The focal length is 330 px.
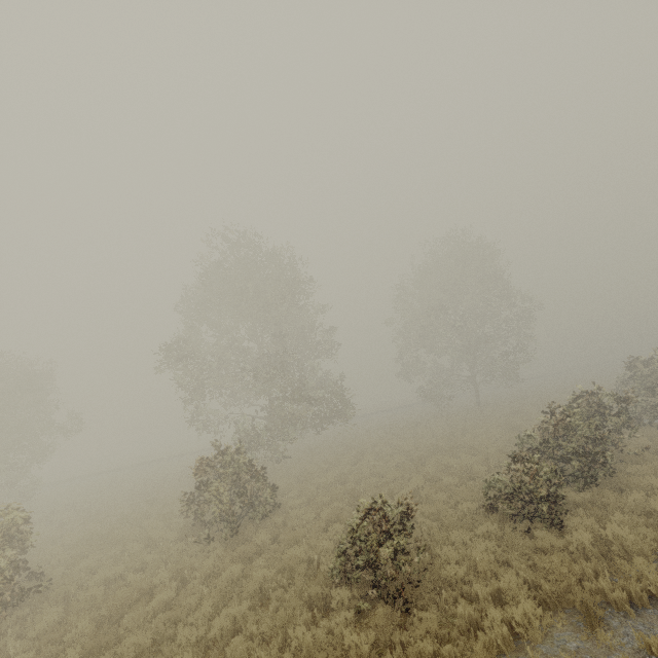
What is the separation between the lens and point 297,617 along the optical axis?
21.9ft

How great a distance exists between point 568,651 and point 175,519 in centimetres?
1517

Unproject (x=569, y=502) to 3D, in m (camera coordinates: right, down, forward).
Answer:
(7.23, 5.22, 9.91)

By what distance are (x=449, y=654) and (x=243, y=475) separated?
381 inches

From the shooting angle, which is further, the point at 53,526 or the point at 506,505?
the point at 53,526

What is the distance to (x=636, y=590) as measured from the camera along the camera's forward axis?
19.1ft

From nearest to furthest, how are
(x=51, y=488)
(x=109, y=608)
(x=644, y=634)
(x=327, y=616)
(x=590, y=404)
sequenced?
(x=644, y=634) → (x=327, y=616) → (x=109, y=608) → (x=590, y=404) → (x=51, y=488)

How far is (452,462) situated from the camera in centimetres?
1595

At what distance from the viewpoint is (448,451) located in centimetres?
1789

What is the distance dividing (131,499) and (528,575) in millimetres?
24559

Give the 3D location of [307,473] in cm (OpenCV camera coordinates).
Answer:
(-125, 859, 1956)

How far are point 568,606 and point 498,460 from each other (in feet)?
31.7

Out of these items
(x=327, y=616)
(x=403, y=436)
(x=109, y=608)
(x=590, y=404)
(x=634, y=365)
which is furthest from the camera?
(x=403, y=436)

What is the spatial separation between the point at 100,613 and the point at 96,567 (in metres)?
3.86

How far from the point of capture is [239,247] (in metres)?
23.9

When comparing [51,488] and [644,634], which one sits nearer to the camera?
[644,634]

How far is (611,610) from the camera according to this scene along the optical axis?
5.52 m

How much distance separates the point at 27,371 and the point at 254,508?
91.4ft

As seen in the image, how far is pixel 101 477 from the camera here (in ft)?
113

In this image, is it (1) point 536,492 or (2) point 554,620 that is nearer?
(2) point 554,620

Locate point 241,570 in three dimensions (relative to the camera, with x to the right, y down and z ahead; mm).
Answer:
(-2557, 7013, 9570)

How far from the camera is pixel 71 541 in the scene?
15531mm

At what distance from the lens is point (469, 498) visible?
36.9ft
